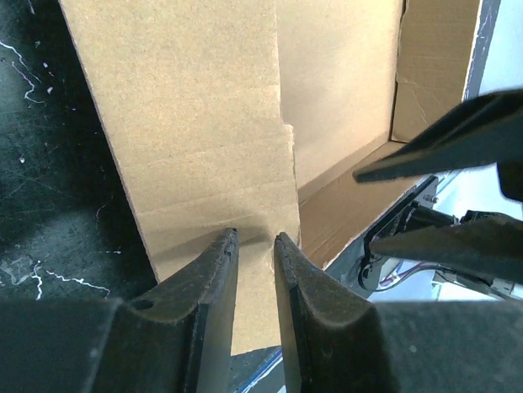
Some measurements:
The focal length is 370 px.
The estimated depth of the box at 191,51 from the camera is four inches.
